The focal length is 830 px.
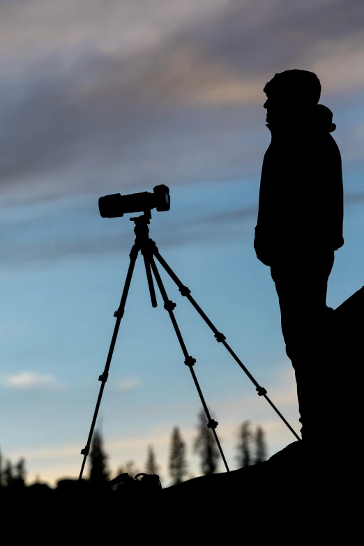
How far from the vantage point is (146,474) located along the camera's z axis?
9.42 meters

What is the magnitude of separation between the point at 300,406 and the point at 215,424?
3.62ft

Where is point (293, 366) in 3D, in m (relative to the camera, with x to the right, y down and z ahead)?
(1.43, 1.19, 10.66)

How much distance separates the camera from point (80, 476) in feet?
32.5

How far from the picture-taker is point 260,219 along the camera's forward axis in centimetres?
1070

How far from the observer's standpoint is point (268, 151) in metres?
10.7

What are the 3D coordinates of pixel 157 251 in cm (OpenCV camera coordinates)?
(-32, -28, 1065)

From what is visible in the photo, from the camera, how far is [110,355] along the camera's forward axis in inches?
413

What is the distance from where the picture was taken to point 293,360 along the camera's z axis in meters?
10.6

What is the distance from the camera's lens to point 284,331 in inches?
423

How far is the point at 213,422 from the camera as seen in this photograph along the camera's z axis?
10578 millimetres

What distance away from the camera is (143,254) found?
34.8ft

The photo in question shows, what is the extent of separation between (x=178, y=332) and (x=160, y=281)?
2.33ft

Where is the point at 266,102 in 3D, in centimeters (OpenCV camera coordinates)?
(108, -217, 1066)
